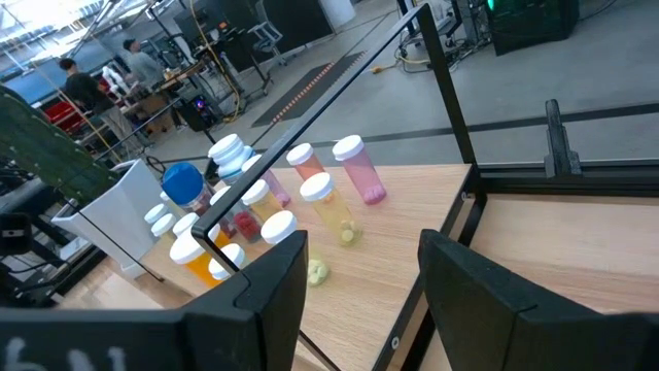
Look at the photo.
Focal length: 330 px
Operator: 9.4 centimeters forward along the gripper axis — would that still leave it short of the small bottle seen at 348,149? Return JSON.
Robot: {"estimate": true}
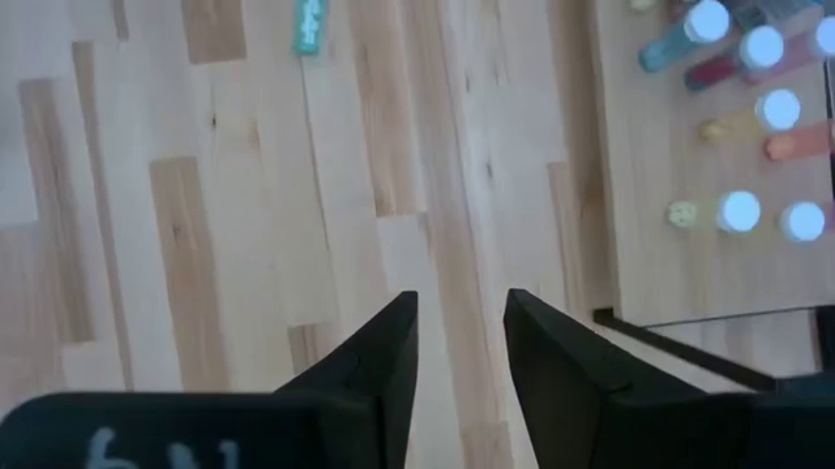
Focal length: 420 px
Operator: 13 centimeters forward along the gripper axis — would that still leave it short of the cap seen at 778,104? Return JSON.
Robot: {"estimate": true}
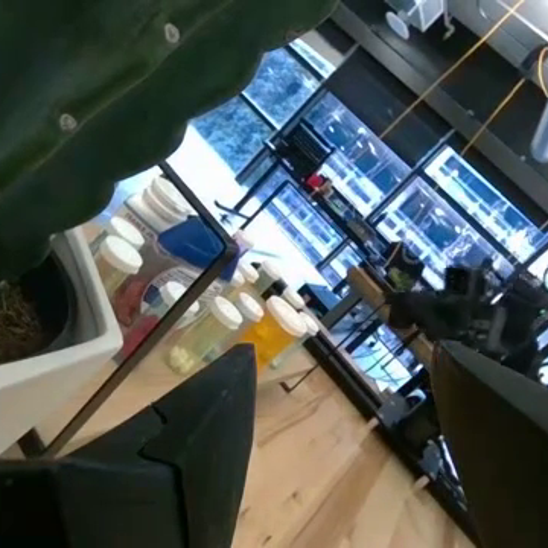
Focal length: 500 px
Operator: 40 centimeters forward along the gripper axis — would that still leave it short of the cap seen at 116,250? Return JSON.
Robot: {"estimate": false}
